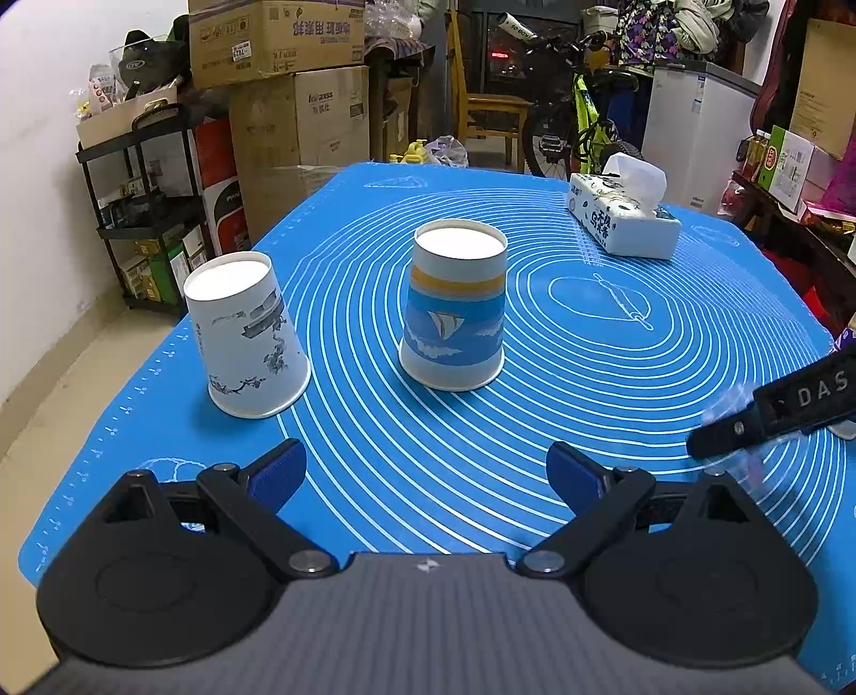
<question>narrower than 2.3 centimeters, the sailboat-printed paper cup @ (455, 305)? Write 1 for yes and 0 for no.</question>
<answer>0</answer>
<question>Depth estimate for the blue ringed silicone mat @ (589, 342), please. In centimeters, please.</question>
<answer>It's about 26.7 centimeters away.</answer>
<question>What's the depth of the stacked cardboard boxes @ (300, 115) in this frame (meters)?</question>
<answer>It's roughly 0.796 meters from the lens.</answer>
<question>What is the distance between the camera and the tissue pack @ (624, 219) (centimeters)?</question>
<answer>Its depth is about 34.3 centimeters.</answer>
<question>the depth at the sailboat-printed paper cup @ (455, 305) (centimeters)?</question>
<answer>Looks like 20.0 centimeters.</answer>
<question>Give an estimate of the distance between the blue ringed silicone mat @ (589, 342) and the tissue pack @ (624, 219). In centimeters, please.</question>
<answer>~16.3 centimeters</answer>
